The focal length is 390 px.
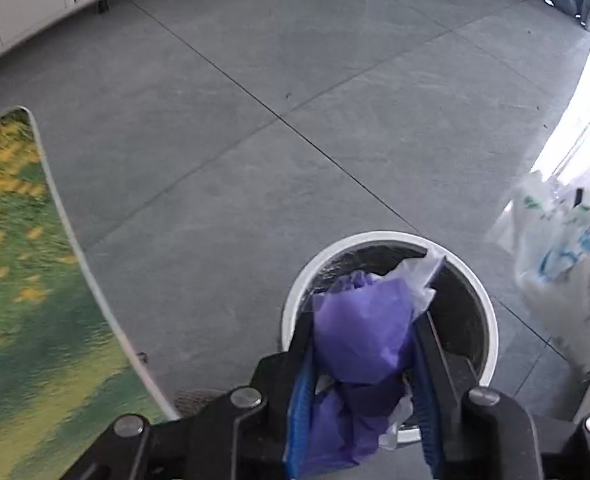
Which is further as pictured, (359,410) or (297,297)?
(297,297)

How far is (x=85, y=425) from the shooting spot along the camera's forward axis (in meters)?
0.18

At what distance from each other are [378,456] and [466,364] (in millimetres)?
592

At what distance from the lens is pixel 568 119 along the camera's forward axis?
101.5 cm

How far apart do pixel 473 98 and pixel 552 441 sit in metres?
1.16

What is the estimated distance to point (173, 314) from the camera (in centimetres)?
69.1

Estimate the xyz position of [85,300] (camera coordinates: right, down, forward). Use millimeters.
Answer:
(-130, 37, 216)

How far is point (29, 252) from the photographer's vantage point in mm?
231

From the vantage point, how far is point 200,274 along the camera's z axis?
0.73 meters

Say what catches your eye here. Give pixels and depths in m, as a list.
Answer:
- round white trash bin (486, 301): 0.430 m
- white bag (566, 248): 0.147 m
- crumpled purple wrapper (361, 333): 0.093 m

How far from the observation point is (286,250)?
759 mm

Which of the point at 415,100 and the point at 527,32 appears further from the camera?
the point at 527,32

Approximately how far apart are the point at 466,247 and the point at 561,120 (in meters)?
0.68

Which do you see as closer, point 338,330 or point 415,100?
point 338,330

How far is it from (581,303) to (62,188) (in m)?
0.99

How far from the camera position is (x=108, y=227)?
0.78m

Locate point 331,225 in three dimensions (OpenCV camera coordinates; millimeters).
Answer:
(74, -28, 789)

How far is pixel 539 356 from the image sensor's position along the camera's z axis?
2.130 feet
